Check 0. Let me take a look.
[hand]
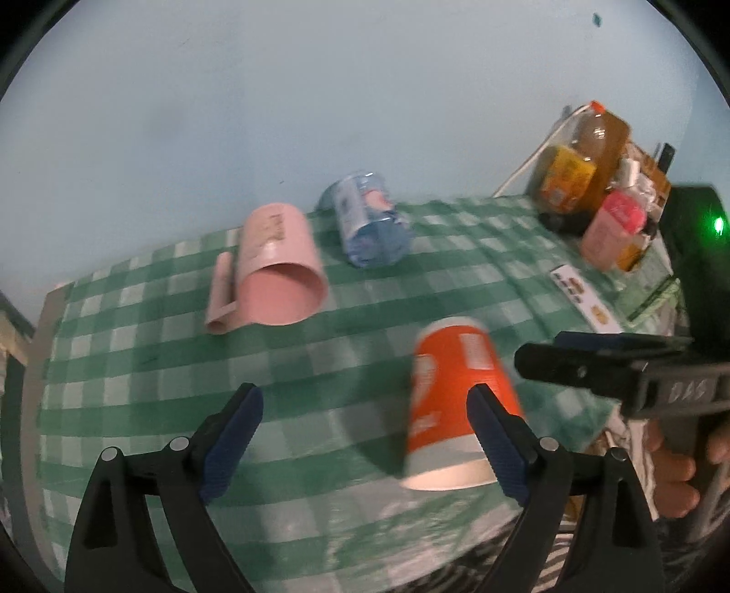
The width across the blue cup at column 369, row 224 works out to 6.2 cm.
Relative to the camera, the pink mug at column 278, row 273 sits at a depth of 26.8 cm.
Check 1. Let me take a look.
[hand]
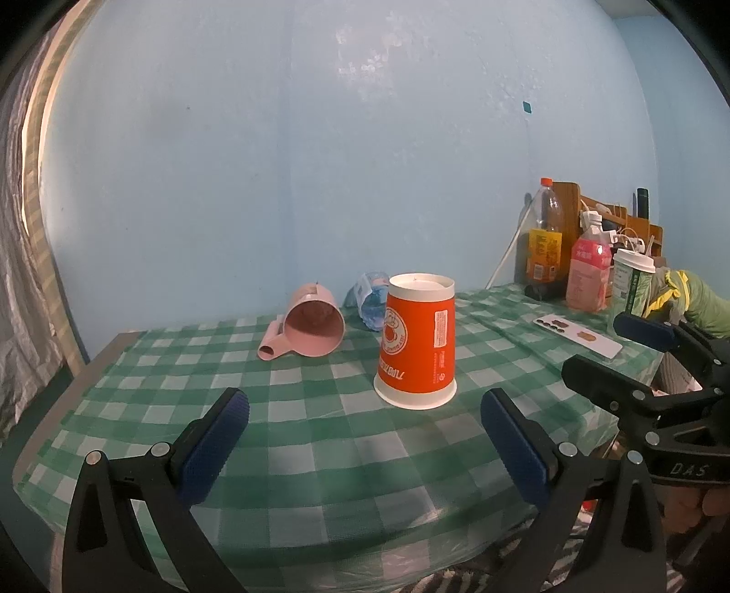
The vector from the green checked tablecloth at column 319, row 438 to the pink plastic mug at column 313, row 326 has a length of 20.9 cm.
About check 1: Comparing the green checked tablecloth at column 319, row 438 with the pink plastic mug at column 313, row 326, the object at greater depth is the pink plastic mug.
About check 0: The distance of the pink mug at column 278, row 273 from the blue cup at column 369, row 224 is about 10.1 cm.
